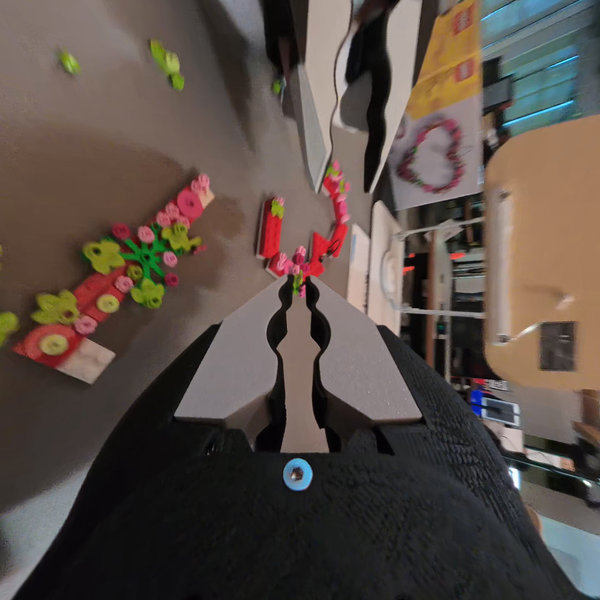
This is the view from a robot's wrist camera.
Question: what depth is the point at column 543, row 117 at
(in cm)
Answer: ~486.9 centimetres

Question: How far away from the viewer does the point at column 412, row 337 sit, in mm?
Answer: ~1679 millimetres

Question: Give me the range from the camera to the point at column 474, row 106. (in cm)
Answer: ~37.0 centimetres

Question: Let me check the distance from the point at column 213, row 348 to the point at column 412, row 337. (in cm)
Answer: ~178.7 centimetres

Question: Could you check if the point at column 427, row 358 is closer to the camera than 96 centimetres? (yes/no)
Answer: no

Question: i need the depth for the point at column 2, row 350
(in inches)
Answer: ~4.0 inches

